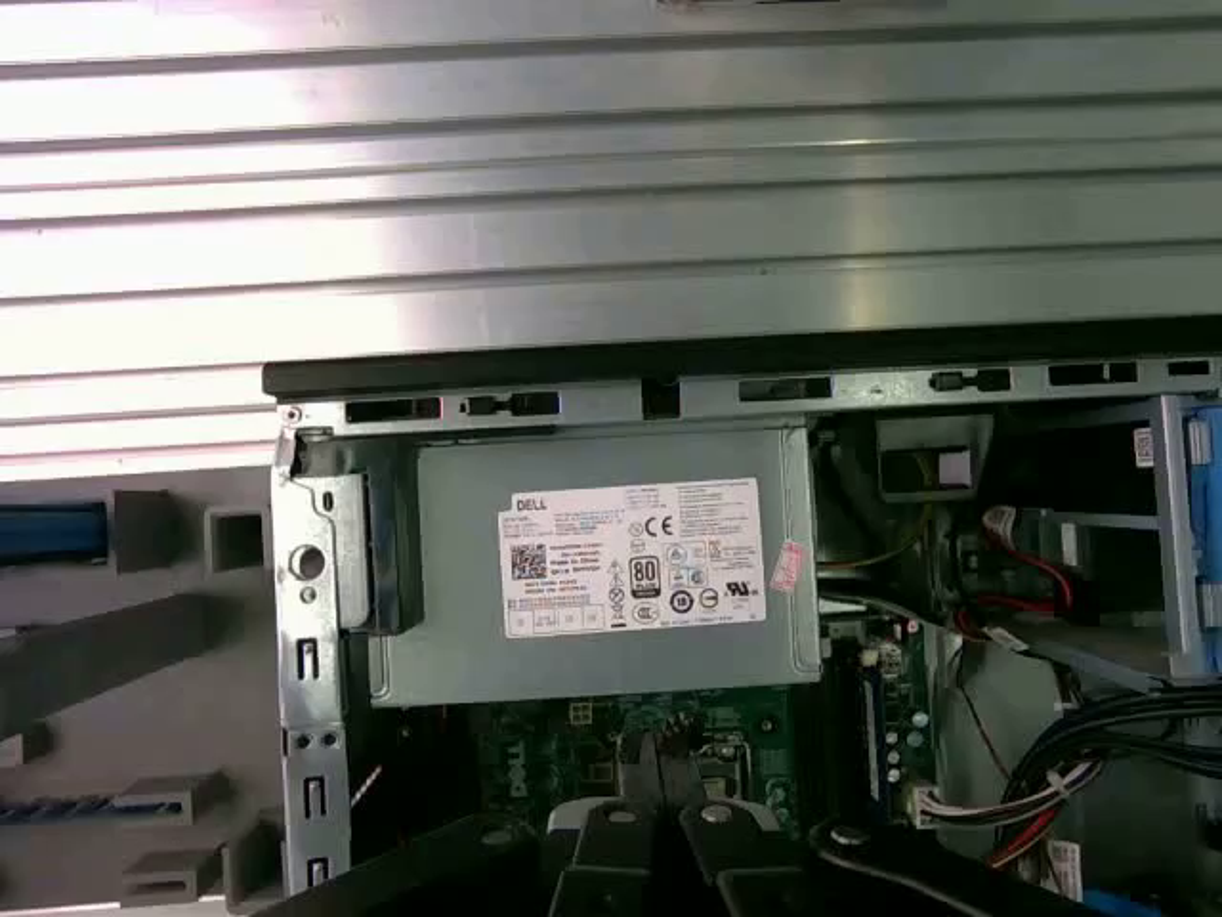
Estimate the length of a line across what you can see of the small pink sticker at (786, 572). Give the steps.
True span: about 1.5 cm
Endpoints: (780, 592), (796, 543)
Span in pixels = sqrt((796 - 780)^2 + (592 - 543)^2) = 52 px
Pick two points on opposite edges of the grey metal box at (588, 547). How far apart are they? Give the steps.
True span: about 7.7 cm
Endpoints: (582, 435), (598, 694)
Span in pixels = sqrt((598 - 582)^2 + (694 - 435)^2) = 259 px
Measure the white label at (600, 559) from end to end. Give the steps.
True span: about 7.7 cm
Endpoints: (500, 567), (761, 548)
Span in pixels = sqrt((761 - 500)^2 + (567 - 548)^2) = 262 px
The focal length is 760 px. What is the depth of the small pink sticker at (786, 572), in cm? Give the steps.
Depth = focal length * true span / span in pixels = 760 * 1.5 / 52 = 21.9 cm
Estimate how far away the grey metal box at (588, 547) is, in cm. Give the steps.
Depth = focal length * true span / span in pixels = 760 * 7.7 / 259 = 22.6 cm
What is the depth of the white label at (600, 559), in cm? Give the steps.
Depth = focal length * true span / span in pixels = 760 * 7.7 / 262 = 22.3 cm
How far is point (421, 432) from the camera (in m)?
0.215
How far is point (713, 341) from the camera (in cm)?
21.4
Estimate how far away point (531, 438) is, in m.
0.223
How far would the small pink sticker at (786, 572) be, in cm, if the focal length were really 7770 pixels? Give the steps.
Depth = focal length * true span / span in pixels = 7770 * 1.5 / 52 = 224.1 cm
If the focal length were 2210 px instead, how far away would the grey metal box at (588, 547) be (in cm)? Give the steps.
Depth = focal length * true span / span in pixels = 2210 * 7.7 / 259 = 65.7 cm
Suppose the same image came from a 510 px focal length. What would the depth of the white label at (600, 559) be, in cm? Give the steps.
Depth = focal length * true span / span in pixels = 510 * 7.7 / 262 = 15.0 cm
